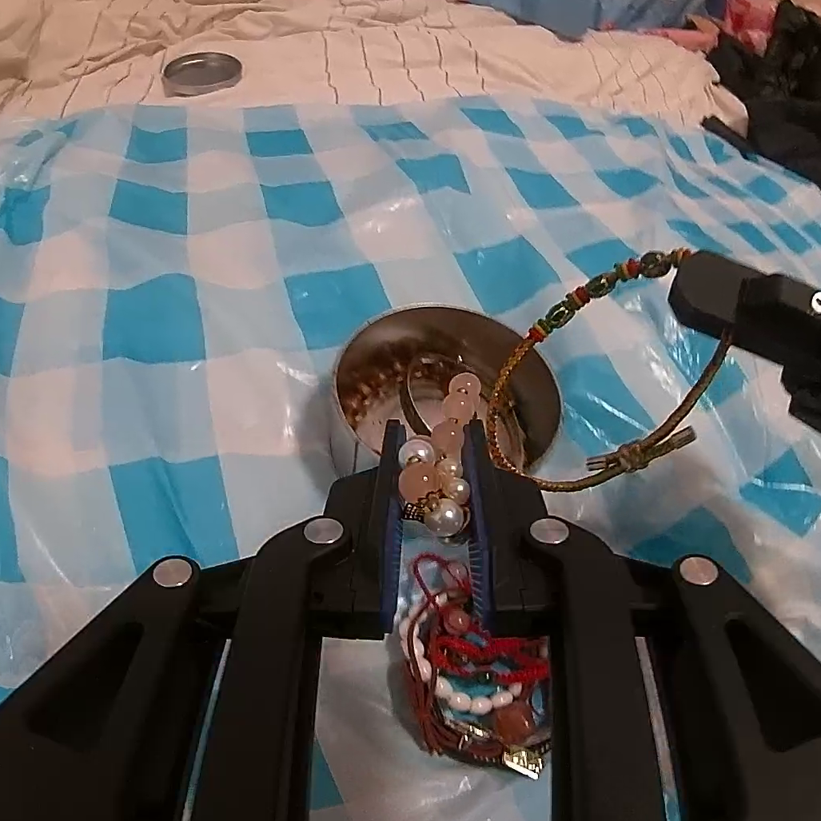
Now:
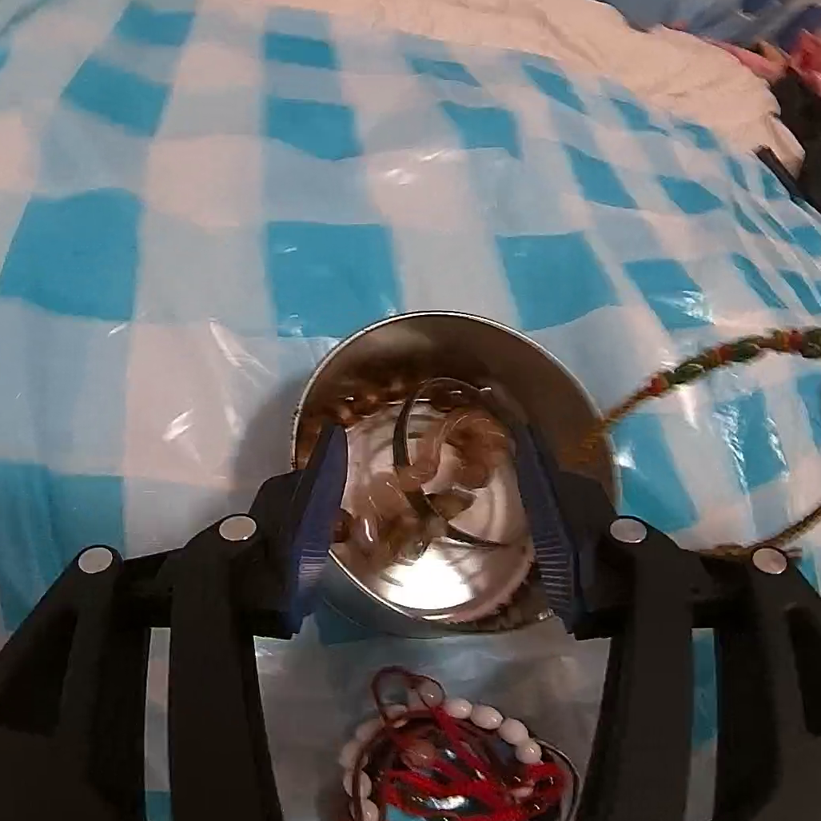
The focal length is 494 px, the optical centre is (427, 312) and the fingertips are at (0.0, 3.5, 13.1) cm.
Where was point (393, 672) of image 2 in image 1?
[429, 559]
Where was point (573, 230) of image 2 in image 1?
[518, 235]
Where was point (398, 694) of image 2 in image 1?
[434, 581]
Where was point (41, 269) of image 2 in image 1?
[130, 336]
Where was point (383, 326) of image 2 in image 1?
[375, 323]
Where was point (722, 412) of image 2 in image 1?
[672, 350]
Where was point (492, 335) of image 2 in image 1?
[457, 317]
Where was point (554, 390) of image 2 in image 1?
[514, 350]
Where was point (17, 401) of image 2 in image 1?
[134, 423]
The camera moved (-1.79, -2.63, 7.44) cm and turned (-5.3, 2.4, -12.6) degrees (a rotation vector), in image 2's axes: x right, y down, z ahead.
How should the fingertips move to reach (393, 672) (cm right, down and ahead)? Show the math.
Same point in image 1: (429, 559)
Lens distortion: too large to triangulate
Estimated depth ≈ 12.1 cm
Right of the camera ≈ -1.0 cm
Down from the camera ≈ 11.0 cm
Offset = (right, down, depth) − fingertips = (-1.0, 11.0, 12.1) − (0.0, 3.5, 13.1) = (-1.0, 7.5, -1.0) cm
Between the fingers? no
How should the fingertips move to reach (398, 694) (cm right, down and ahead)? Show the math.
Same point in image 1: (434, 581)
Lens distortion: too large to triangulate
Estimated depth ≈ 11.6 cm
Right of the camera ≈ -0.9 cm
Down from the camera ≈ 11.6 cm
Offset = (right, down, depth) − fingertips = (-0.9, 11.6, 11.6) − (0.0, 3.5, 13.1) = (-0.9, 8.1, -1.5) cm
Between the fingers? no
